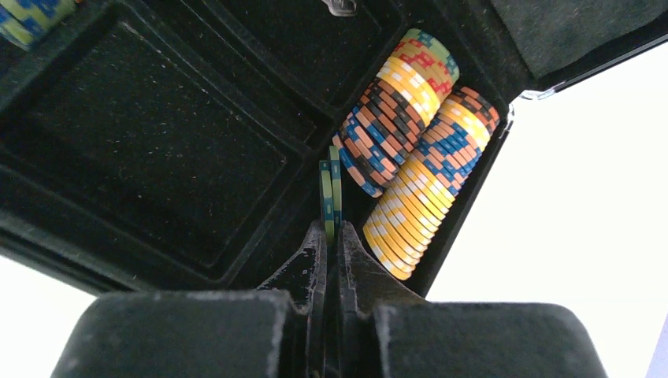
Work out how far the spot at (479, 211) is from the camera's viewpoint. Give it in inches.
approximately 10.6 inches

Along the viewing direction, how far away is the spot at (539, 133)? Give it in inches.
approximately 12.0 inches

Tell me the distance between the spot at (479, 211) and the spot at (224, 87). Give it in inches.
approximately 8.3 inches

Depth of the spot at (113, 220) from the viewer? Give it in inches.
approximately 5.1 inches

